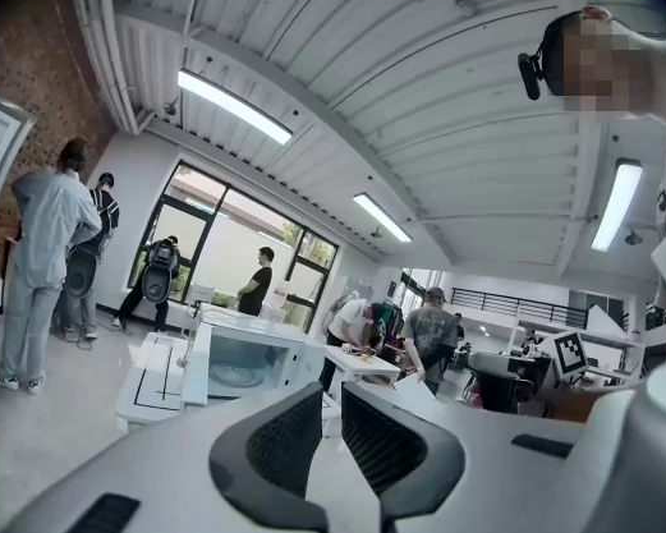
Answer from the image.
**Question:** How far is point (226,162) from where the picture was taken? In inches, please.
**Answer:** The depth is 108.0 inches.

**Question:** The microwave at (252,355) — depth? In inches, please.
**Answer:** Depth: 29.9 inches.

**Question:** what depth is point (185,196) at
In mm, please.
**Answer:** About 2696 millimetres from the camera.

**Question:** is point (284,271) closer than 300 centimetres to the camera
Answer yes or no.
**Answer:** No

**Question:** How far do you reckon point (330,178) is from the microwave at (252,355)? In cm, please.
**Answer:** Straight line: 262.9 centimetres.

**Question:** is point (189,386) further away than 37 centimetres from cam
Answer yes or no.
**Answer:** No

